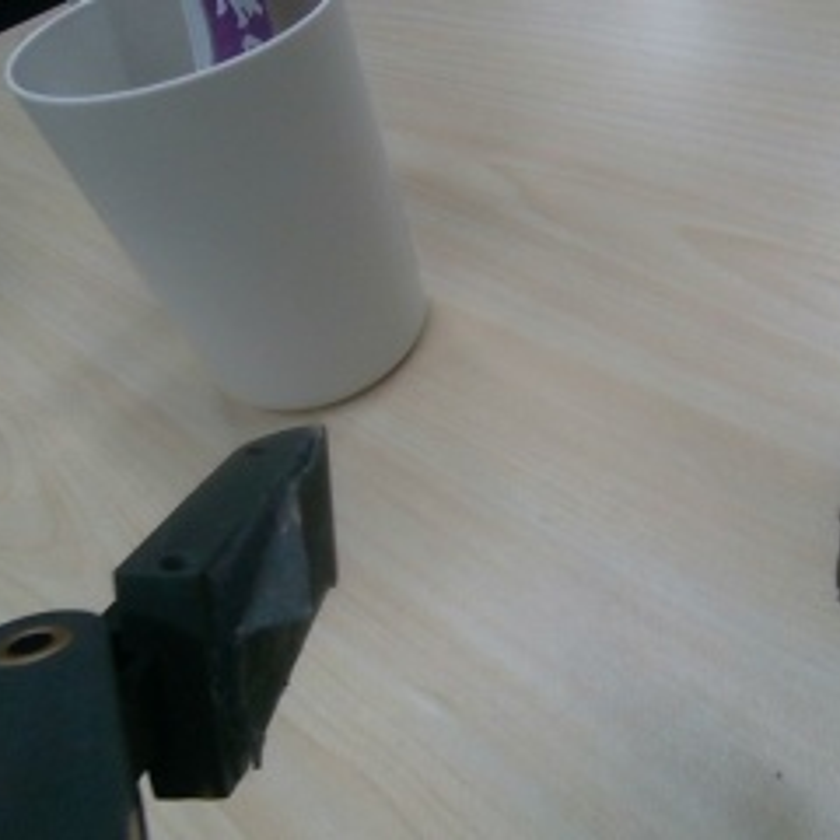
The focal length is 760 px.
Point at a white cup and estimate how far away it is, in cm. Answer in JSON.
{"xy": [222, 155], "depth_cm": 15.6}
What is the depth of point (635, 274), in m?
0.24
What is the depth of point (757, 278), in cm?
22.6
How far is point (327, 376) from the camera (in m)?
0.21
